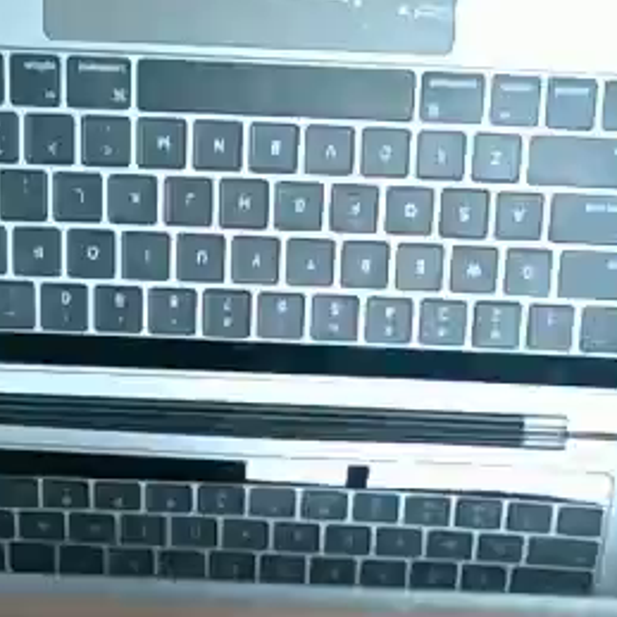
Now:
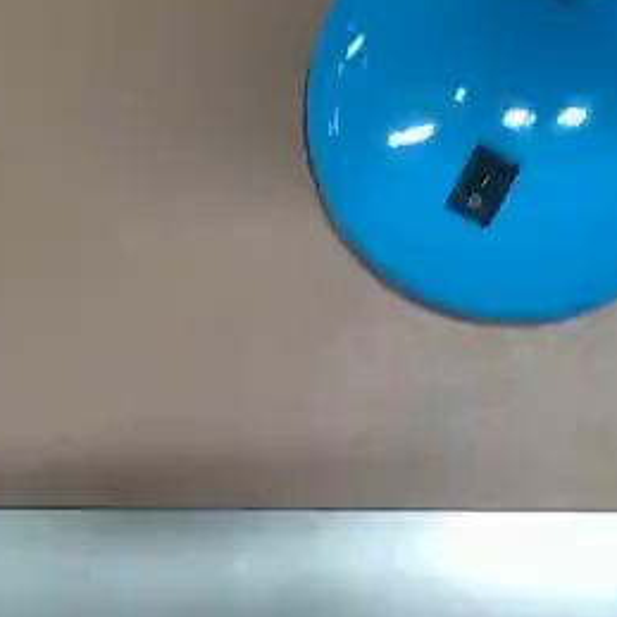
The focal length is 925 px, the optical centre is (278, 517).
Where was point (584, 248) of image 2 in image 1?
out of view
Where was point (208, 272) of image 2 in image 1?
out of view
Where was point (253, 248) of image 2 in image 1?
out of view
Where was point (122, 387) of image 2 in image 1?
out of view
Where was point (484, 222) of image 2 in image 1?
out of view
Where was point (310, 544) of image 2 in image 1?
out of view
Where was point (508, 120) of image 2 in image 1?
out of view
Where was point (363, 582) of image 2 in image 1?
out of view
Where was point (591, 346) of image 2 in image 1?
out of view
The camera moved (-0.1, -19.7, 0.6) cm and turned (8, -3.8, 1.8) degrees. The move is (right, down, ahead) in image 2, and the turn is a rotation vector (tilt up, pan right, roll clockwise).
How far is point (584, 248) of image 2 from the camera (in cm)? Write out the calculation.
In image 1: out of view, so can't triangulate
Depth by eye ≈ 29.2 cm
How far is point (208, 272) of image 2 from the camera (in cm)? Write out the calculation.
In image 1: out of view, so can't triangulate
Depth by eye ≈ 31.3 cm
